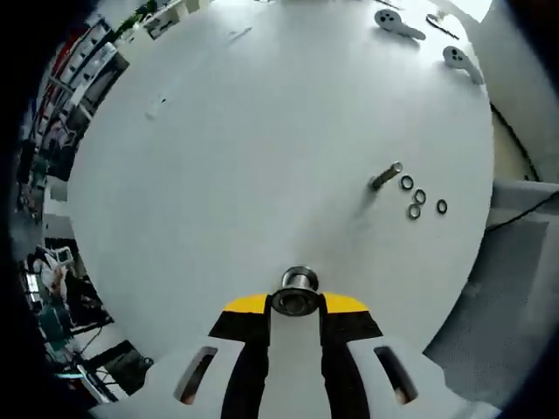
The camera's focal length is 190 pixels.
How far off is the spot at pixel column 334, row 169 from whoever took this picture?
It's roughly 0.191 meters from the lens.
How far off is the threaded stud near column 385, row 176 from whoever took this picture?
It's roughly 0.142 meters from the lens.
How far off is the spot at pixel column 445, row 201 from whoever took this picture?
It's roughly 0.170 meters from the lens.
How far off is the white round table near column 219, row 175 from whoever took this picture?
It's roughly 0.205 meters from the lens.
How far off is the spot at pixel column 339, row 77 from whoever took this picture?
It's roughly 0.205 meters from the lens.
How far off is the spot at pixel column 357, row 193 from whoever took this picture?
It's roughly 0.185 meters from the lens.
